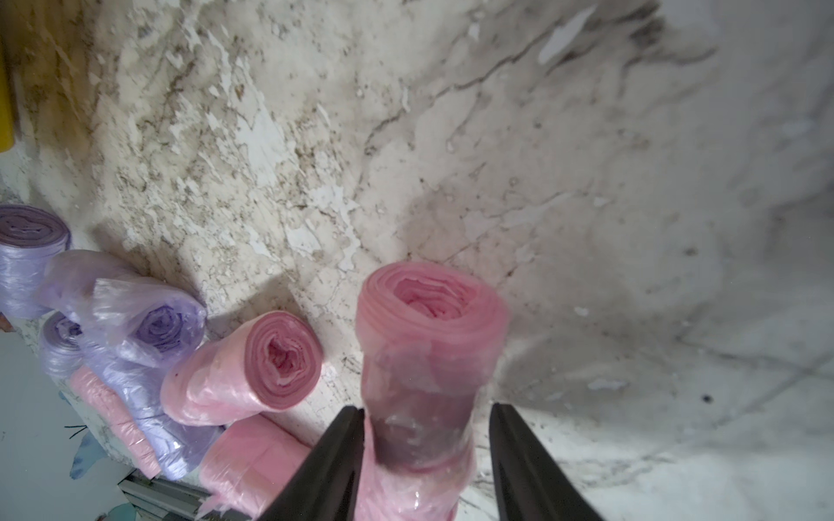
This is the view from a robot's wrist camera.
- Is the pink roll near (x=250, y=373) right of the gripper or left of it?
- left
